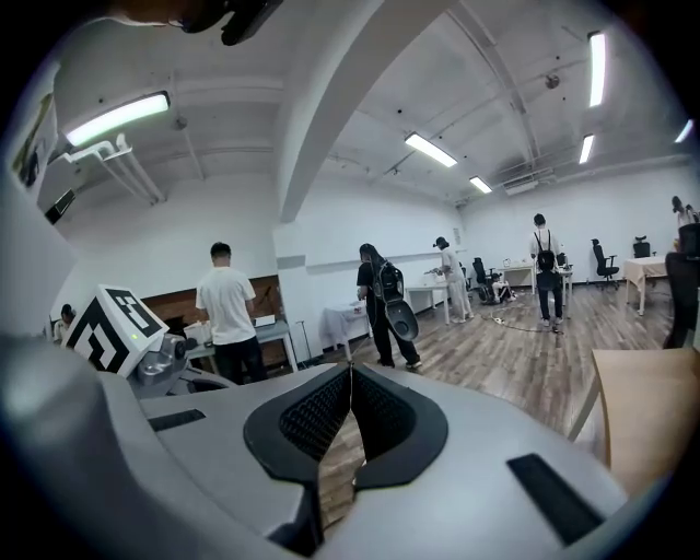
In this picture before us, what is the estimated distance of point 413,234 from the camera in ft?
11.461

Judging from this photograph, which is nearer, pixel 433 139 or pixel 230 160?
pixel 230 160

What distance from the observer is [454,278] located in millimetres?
2626

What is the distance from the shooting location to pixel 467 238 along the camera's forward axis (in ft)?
15.306

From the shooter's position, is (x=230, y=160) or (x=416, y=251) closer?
(x=230, y=160)

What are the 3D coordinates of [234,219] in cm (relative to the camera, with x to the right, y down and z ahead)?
(-153.3, -79.4, 179.7)

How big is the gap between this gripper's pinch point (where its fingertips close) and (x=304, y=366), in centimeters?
231.8

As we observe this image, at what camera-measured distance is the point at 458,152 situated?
2.431 m

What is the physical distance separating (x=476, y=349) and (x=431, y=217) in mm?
3353

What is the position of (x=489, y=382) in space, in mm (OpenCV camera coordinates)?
(1294, 965, 1125)

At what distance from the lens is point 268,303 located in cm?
203.3

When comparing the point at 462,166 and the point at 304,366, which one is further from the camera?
the point at 462,166

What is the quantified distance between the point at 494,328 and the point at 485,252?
129.21 inches

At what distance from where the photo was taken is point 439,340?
88.51 inches

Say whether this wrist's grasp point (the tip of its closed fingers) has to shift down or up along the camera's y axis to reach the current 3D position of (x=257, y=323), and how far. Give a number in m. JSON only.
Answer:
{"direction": "down", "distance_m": 0.458}

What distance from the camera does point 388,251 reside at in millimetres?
3104

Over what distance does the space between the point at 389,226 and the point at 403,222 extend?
424mm

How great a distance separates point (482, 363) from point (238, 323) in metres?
2.392

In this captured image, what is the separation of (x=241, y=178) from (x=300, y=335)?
235.9 centimetres

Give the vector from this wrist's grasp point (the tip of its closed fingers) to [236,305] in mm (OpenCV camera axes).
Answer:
(-819, 130, 919)

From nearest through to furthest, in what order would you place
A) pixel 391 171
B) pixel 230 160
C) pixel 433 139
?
pixel 230 160 < pixel 433 139 < pixel 391 171

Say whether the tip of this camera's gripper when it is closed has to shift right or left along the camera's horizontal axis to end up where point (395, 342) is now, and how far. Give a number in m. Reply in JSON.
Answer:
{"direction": "right", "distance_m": 0.690}

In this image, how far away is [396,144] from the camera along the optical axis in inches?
84.94

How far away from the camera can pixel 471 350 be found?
1.744m

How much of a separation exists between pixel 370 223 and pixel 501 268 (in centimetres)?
424.1

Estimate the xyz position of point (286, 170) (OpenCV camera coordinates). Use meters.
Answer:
(-0.602, -1.001, 1.267)

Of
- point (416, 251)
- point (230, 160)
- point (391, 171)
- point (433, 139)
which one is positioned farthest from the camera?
point (416, 251)
